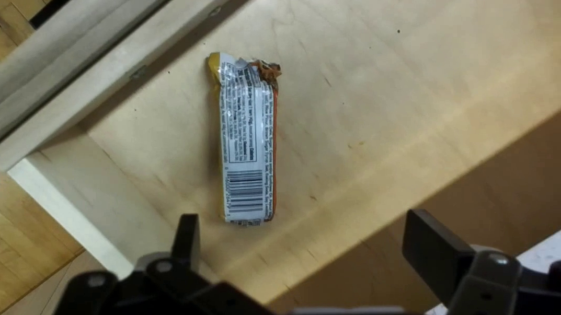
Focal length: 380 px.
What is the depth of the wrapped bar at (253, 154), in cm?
27.2
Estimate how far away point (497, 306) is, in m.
0.085
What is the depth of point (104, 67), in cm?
17.4
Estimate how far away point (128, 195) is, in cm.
27.2
